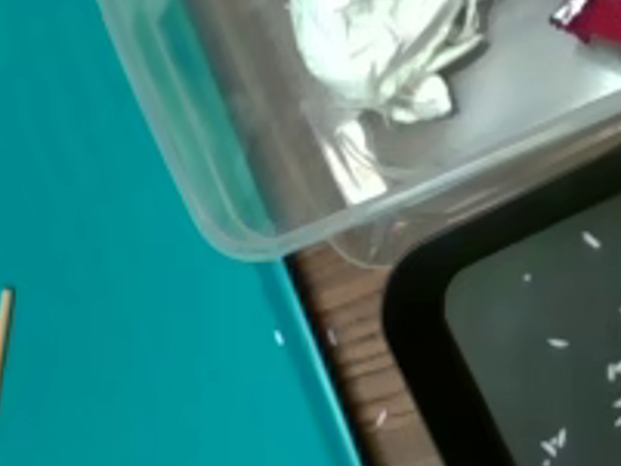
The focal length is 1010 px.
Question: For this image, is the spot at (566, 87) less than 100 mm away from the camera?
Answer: No.

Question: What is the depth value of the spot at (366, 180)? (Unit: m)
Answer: 0.365 m.

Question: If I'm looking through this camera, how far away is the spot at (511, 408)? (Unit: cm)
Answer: 35.1 cm.

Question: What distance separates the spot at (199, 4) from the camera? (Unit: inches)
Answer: 15.1 in.

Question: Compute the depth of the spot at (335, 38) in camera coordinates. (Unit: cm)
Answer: 32.9 cm.

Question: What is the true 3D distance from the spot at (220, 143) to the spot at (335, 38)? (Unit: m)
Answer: 0.051 m.

